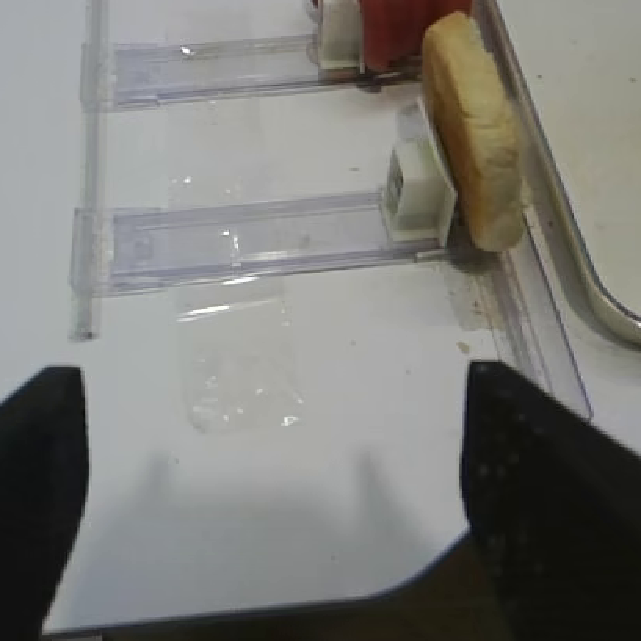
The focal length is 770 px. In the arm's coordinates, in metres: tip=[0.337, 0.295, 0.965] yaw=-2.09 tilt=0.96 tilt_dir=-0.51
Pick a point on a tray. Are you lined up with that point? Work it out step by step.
Tray: pixel (621, 314)
Spot straight below the gripper: (273, 588)
Offset right in the picture: about 0.127 m
Offset up in the picture: about 0.089 m
Picture right, in the arm's axes = (cos(yaw), sin(yaw)) = (cos(-2.09), sin(-2.09)) = (-0.496, -0.868)
Picture up, in the arm's axes = (-sin(yaw), cos(yaw)) = (0.868, -0.496)
Move = offset right * picture right + offset up * picture up = 0.127 * (-0.496, -0.868) + 0.089 * (0.868, -0.496) = (0.014, -0.154) m
Target = tip + move = (0.337, 0.295) + (0.014, -0.154) = (0.351, 0.141) m
Distance to move = sqrt(0.014^2 + (-0.154)^2) = 0.155 m
Lined up (within 0.02 m)? 0.155 >= 0.02, so no
